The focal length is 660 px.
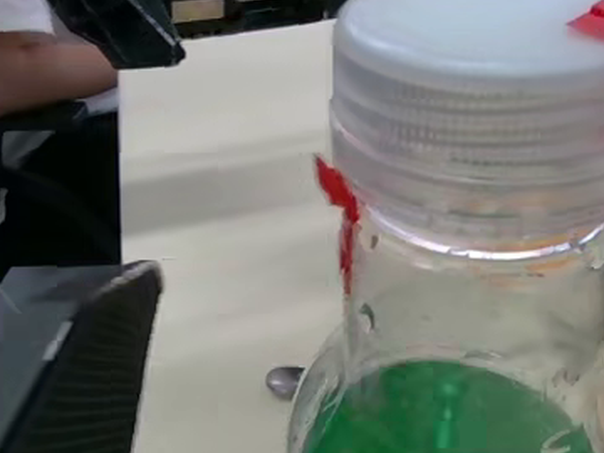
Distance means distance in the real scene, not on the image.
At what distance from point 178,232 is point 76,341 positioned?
0.312 meters

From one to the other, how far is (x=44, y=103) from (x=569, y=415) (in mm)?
851

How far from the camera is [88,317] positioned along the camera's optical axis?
7.5cm

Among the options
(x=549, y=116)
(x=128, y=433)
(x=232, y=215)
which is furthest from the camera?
(x=232, y=215)

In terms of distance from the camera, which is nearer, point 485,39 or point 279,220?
point 485,39

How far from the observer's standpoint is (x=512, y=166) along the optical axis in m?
0.063

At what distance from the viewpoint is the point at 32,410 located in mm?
63

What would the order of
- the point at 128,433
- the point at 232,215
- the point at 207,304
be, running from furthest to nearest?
1. the point at 232,215
2. the point at 207,304
3. the point at 128,433

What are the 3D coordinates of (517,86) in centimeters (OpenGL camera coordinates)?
(2.0, 1.3, -6.0)

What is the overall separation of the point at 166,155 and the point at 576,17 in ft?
1.321

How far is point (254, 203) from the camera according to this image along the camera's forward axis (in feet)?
1.306

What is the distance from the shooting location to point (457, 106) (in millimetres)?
61

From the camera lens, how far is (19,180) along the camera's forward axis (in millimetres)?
901

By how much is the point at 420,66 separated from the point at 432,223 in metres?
0.018

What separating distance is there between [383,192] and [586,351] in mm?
39

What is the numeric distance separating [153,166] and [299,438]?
1.157ft

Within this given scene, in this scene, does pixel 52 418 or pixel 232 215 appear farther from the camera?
pixel 232 215

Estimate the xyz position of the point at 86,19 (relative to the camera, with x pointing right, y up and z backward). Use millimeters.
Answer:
(-64, 61, -195)

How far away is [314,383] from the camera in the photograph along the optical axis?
0.113 meters

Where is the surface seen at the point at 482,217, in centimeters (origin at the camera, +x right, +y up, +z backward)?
(1.9, 0.1, -6.8)

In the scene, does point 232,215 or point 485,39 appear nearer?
point 485,39

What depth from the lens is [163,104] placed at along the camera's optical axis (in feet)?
1.702

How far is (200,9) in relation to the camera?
225 mm
